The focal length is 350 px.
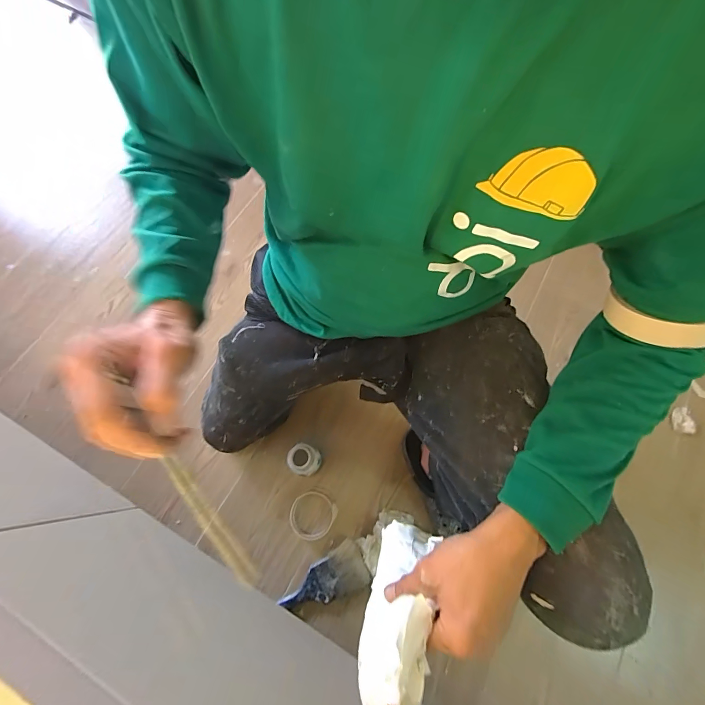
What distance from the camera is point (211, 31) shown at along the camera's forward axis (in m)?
0.205

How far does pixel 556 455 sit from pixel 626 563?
0.354 feet

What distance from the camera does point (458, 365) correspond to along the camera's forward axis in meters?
0.432

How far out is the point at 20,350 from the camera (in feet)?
2.697

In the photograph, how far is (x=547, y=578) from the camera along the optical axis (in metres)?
0.310

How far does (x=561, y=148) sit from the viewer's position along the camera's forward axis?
0.192 meters

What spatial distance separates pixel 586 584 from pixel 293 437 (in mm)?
600

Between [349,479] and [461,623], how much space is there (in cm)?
50.4

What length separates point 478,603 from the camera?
274 millimetres

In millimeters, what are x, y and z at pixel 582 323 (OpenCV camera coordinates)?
(570, -71, 871)

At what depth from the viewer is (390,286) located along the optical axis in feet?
1.247

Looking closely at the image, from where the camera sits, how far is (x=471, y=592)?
0.278 meters

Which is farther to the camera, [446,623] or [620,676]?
[620,676]

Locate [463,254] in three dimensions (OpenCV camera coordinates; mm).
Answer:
(89, -79, 283)

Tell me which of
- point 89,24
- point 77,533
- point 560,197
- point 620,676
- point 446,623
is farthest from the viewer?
point 89,24

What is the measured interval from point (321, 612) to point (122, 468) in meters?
0.506

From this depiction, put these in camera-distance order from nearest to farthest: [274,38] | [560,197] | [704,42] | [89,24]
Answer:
[704,42] → [274,38] → [560,197] → [89,24]

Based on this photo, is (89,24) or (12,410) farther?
(89,24)

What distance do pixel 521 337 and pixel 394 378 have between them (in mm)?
173

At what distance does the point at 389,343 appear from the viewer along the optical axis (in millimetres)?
497

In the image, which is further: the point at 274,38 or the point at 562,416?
the point at 562,416

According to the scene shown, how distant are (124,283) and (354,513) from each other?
2.637 feet

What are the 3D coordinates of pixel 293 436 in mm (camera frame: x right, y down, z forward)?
(-133, 190, 796)
